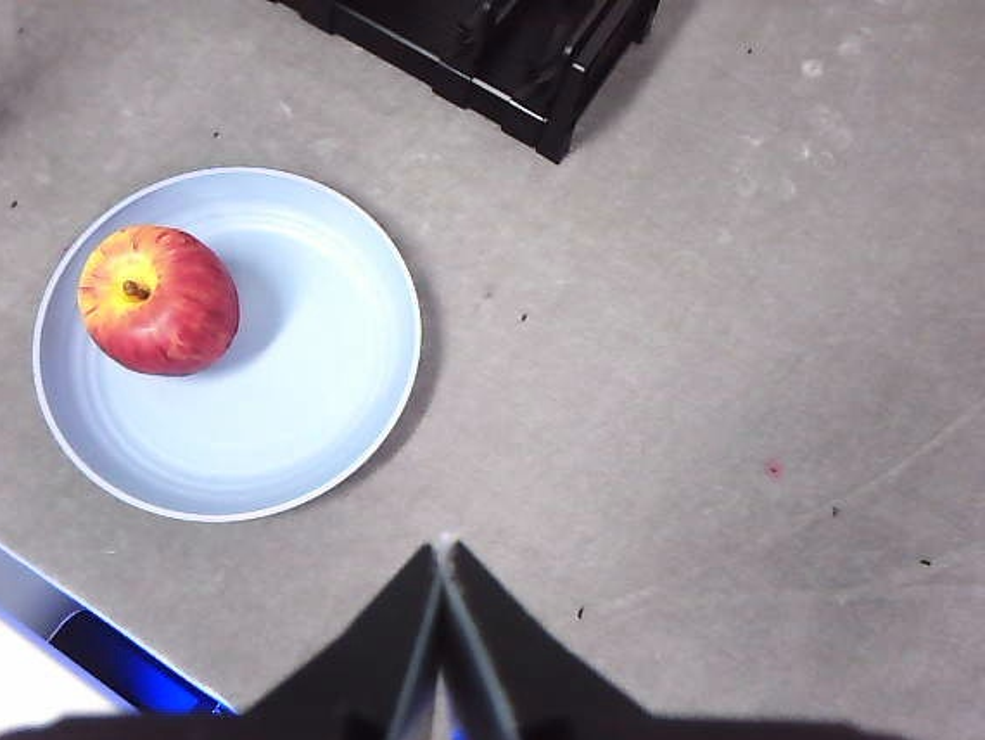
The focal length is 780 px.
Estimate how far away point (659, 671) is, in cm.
39.3
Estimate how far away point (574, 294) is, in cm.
45.0
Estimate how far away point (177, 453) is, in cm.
40.2
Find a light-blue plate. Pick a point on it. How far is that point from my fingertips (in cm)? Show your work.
Where the fingertips would meet: pixel (445, 562), depth ≈ 13.4 cm
Light-blue plate: pixel (242, 440), depth ≈ 40.8 cm
Ahead = object depth − fingertip depth = 40.8 − 13.4 = 27.4 cm
Right of the fingertips ≈ -10.6 cm
Down from the fingertips ≈ -1.1 cm
Straight-line distance = √(ahead² + right² + down²) = √(27.4² + (-10.6)² + (-1.1)²) = 29.4 cm
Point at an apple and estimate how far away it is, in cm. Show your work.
Pixel: (158, 293)
Opposite edges: (158, 227), (158, 374)
Span in the image = 374 − 227 = 147 px
True span ≈ 7.0 cm
Depth = focal length × true span ÷ span in the image = 780 × 7.0 ÷ 147 = 37.1 cm
